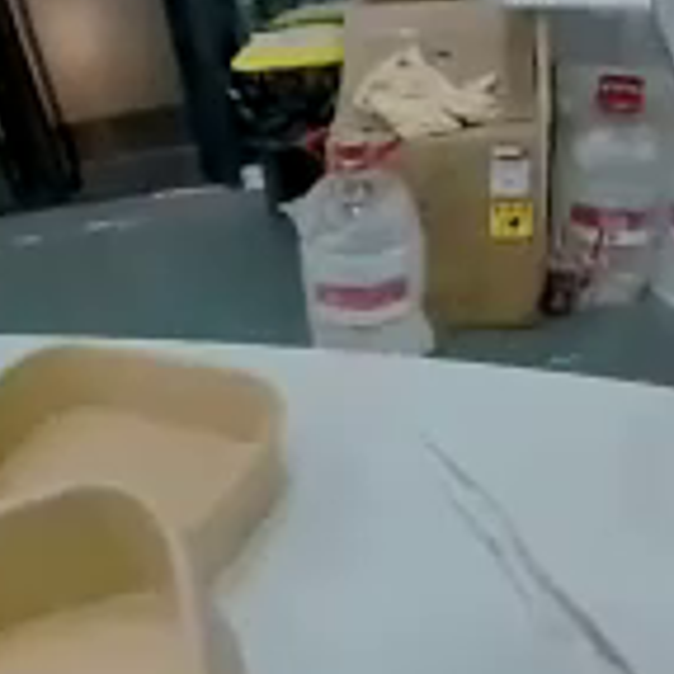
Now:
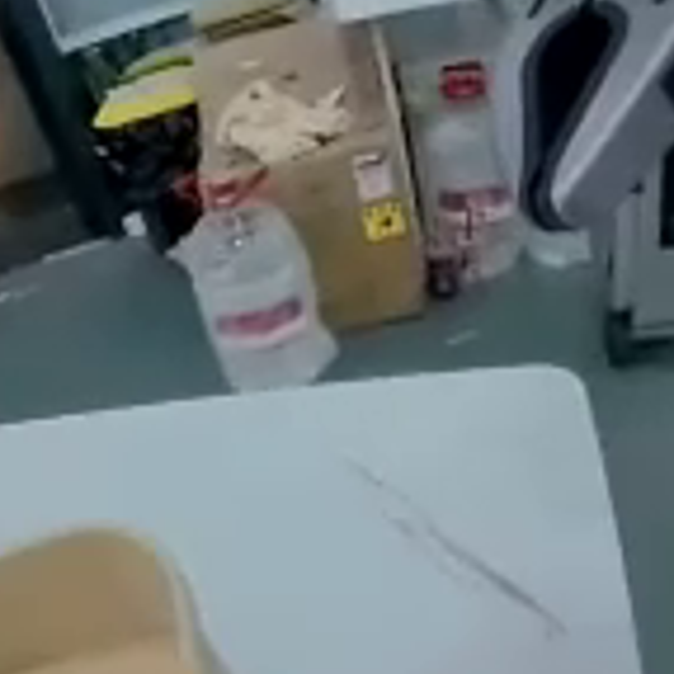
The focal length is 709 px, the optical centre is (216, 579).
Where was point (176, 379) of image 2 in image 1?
[262, 336]
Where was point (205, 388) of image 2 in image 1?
[288, 344]
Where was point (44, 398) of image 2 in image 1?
[125, 333]
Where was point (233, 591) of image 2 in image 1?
[271, 575]
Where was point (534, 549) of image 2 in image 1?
[641, 604]
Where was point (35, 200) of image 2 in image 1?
[157, 132]
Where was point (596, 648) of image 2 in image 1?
out of view
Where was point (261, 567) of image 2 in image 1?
[310, 554]
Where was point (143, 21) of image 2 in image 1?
out of view
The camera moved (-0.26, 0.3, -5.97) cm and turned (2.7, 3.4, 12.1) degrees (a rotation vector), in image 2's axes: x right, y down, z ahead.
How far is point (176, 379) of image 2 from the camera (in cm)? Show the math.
In image 1: (262, 336)
Lens distortion: too large to triangulate
Estimated depth ≈ 184.1 cm
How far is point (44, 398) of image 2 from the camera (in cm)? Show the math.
In image 1: (125, 333)
Lens distortion: too large to triangulate
Estimated depth ≈ 198.7 cm
